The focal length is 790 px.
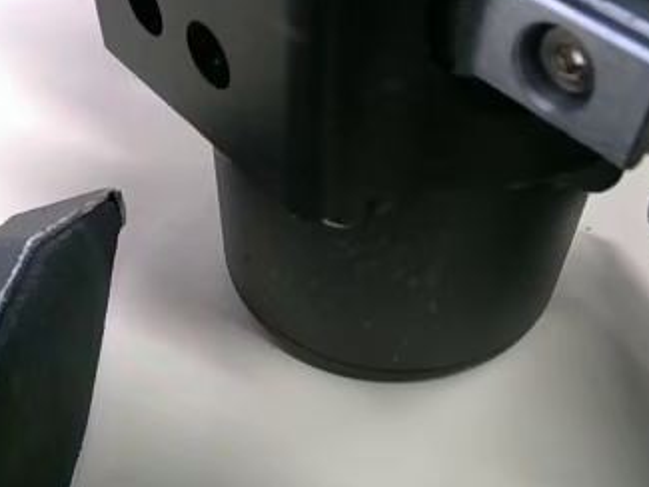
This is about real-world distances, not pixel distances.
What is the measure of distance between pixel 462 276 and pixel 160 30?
0.044m

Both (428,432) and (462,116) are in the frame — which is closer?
(462,116)

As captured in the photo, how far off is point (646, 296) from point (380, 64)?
0.065m

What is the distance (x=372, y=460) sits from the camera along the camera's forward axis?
3.69 inches

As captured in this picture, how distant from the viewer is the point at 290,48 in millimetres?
60

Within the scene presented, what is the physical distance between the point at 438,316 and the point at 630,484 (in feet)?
0.094

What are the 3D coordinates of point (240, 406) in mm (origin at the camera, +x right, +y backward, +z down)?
(-10, -98, 20)

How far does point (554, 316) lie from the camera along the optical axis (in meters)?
0.108

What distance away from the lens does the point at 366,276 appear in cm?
9.2

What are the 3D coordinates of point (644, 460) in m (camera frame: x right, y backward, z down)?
(0.037, -0.094, 0.025)

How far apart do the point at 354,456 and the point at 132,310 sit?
35mm

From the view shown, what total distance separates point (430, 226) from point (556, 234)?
0.020m

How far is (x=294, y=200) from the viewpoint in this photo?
0.071 meters

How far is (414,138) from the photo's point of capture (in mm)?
68

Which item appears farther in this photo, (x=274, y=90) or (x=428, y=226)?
(x=428, y=226)

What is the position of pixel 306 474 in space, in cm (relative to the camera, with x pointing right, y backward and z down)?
(-0.2, -9.3, 2.6)

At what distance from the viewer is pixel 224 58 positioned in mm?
71

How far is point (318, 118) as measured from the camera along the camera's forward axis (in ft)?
0.207

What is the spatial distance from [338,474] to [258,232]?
29 millimetres

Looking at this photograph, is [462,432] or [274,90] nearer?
[274,90]

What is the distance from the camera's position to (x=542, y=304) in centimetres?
10.7
